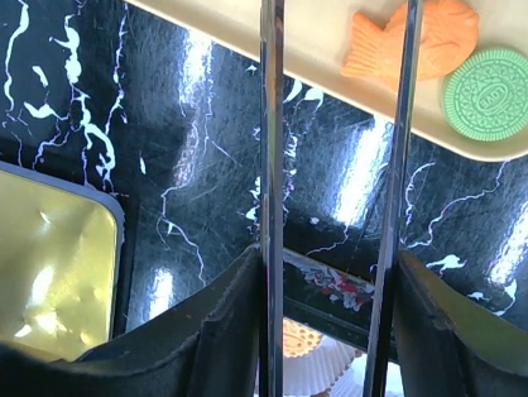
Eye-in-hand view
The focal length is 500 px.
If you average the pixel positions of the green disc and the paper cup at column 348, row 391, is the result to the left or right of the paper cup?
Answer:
right
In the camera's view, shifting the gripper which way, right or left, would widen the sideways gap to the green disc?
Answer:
left
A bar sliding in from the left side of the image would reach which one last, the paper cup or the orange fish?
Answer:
the orange fish
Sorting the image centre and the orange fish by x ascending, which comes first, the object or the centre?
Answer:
the centre
